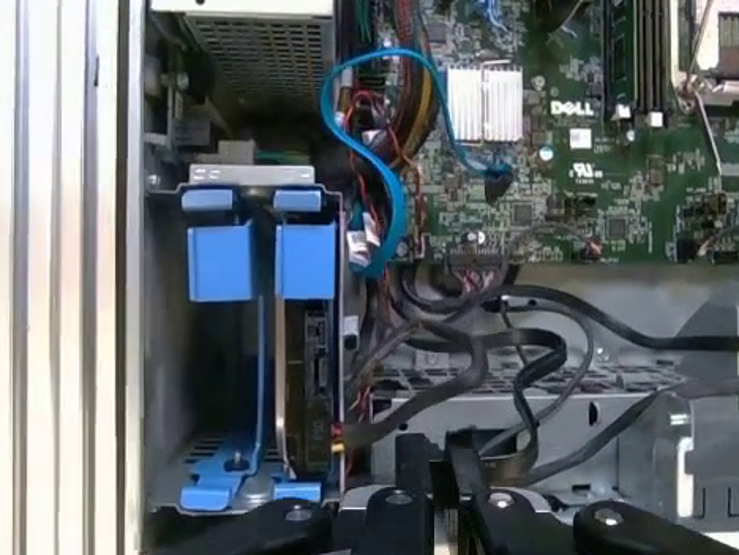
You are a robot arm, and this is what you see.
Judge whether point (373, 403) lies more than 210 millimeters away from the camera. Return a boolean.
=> true
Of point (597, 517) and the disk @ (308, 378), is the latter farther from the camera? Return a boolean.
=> true
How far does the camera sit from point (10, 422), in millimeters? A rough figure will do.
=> 364 millimeters
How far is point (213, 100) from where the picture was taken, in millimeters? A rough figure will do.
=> 263 millimeters
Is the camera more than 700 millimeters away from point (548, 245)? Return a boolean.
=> false
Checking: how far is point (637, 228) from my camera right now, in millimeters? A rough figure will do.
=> 374 millimeters
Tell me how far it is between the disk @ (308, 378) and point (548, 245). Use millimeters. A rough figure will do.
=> 198 millimeters
